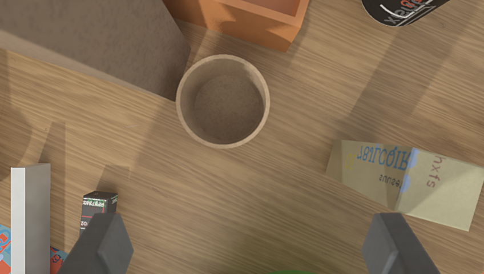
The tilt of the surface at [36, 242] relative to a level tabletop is 90 deg.
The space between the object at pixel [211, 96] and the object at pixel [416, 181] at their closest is 2.2 in.
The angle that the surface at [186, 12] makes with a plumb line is 0 deg.
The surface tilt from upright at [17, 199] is 90 deg.
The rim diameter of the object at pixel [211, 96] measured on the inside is 1.9 in.
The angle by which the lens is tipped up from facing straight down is 2 deg.
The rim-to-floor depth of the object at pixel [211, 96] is 1.8 in.
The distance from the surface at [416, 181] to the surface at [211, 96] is 5.3 in.
